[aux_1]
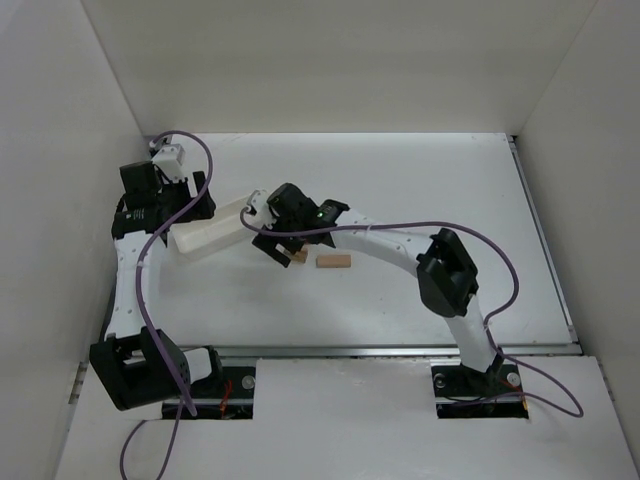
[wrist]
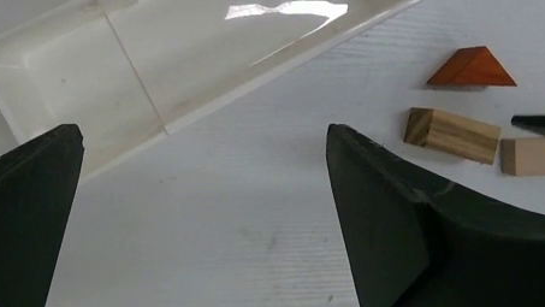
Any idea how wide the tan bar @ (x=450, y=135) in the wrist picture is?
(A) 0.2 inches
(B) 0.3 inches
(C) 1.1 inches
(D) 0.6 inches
C
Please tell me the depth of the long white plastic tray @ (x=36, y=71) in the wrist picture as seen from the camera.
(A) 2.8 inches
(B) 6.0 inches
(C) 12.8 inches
C
